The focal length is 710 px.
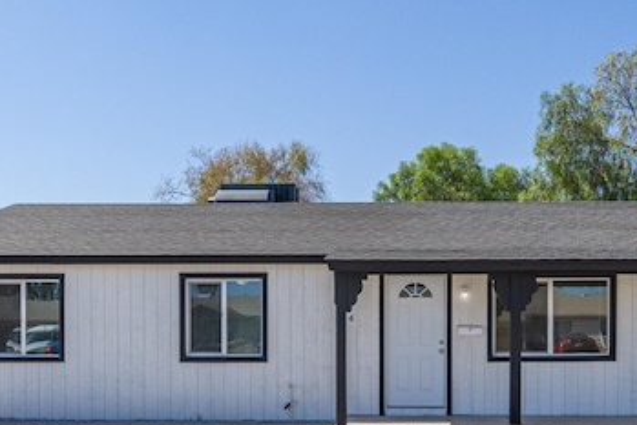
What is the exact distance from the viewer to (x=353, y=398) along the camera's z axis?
10206 millimetres

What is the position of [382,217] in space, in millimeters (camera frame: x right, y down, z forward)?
(1168, 101, 12722)

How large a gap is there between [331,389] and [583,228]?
484 centimetres

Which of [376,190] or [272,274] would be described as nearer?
[272,274]

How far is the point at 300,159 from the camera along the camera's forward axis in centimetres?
3967

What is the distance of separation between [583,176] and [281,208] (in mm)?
19376

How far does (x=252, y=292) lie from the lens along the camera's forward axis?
1037 cm

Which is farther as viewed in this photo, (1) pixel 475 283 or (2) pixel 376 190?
(2) pixel 376 190

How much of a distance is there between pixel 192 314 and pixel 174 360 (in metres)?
0.69

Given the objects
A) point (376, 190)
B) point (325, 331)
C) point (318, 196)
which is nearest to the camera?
point (325, 331)

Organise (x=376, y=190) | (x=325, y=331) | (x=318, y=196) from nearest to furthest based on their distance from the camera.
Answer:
1. (x=325, y=331)
2. (x=318, y=196)
3. (x=376, y=190)

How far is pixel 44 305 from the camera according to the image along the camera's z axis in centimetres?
1071

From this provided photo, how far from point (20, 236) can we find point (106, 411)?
10.1 ft

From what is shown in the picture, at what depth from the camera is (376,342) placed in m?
10.3

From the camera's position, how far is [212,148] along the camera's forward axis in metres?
39.7

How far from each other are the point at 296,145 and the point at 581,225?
29134mm

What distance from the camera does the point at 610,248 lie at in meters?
9.60

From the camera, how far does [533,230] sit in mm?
11211

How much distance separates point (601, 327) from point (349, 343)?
3670mm

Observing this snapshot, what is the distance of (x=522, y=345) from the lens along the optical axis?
32.6 ft

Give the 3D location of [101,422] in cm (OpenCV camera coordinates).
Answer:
(-302, 295, 1035)

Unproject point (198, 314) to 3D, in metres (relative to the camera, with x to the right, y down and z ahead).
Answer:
(-1.71, 1.47, 10.44)

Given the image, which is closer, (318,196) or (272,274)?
(272,274)
